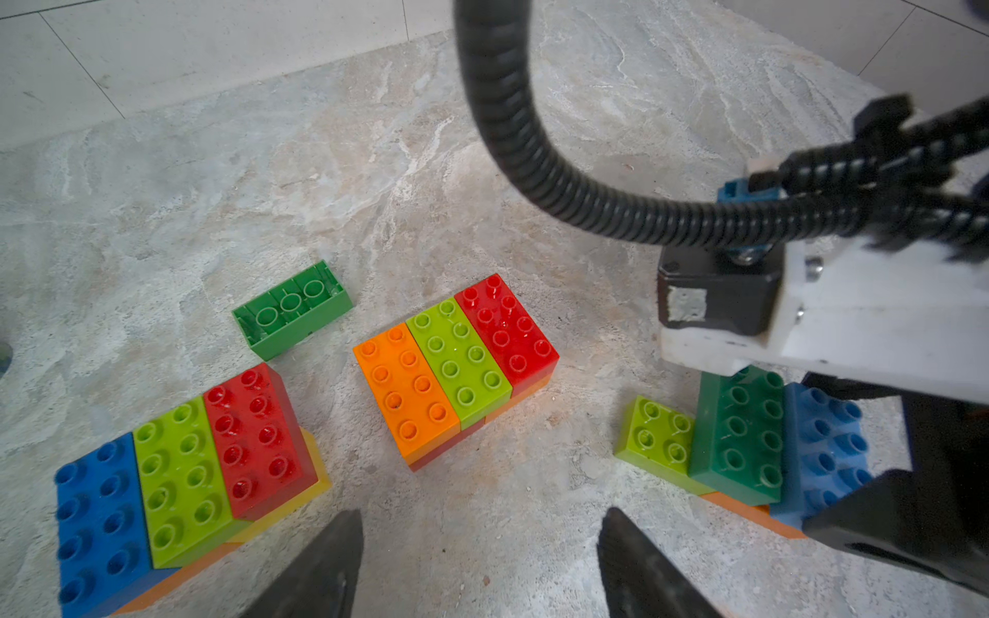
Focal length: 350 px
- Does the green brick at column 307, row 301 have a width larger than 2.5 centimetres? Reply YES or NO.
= YES.
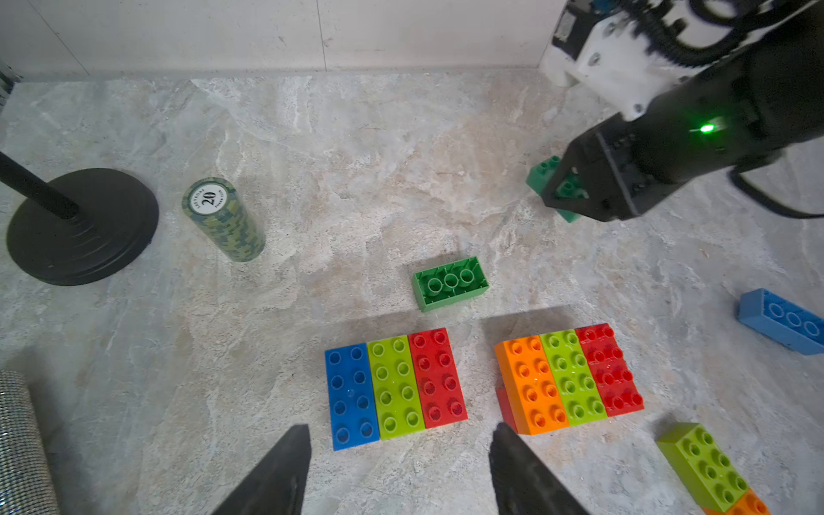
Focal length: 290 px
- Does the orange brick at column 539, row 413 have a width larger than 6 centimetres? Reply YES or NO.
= NO.
